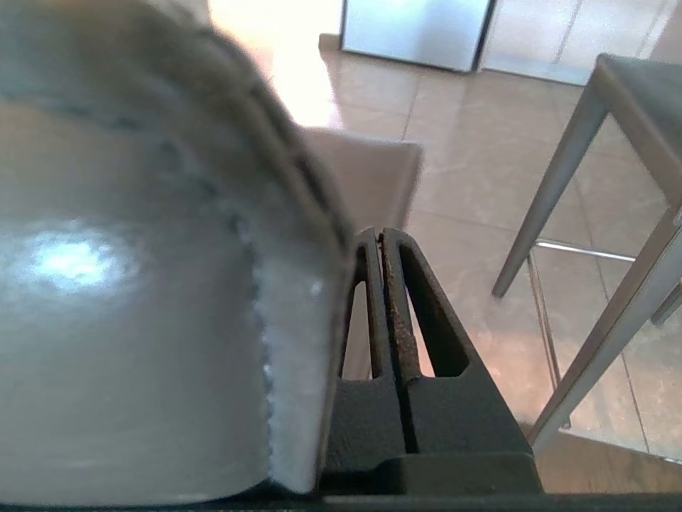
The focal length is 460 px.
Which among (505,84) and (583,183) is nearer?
(583,183)

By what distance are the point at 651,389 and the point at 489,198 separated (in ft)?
2.128

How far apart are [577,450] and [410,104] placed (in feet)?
4.335

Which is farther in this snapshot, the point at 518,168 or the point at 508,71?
the point at 508,71

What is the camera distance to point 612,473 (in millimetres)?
798

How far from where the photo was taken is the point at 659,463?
32.24 inches

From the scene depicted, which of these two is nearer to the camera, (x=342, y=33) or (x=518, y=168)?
(x=518, y=168)

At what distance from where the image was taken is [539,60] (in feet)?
6.711

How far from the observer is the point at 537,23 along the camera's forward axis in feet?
6.273

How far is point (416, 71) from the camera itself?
1991mm

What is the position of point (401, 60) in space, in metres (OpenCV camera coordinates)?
(0.274, -0.875, 2.056)

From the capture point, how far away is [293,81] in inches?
70.53

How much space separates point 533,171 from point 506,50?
32.48 inches

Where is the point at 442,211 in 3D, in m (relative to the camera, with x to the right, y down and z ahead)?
(0.288, -0.124, 1.289)

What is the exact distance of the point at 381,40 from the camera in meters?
2.096

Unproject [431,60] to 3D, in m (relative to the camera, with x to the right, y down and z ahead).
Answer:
(0.424, -0.913, 2.135)

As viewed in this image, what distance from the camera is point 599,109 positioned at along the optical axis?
722 millimetres

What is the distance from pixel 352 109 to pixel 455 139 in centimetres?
38.8

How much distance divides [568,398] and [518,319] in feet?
1.077

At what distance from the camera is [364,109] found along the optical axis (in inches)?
66.11

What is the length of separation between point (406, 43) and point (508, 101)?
1.792 ft
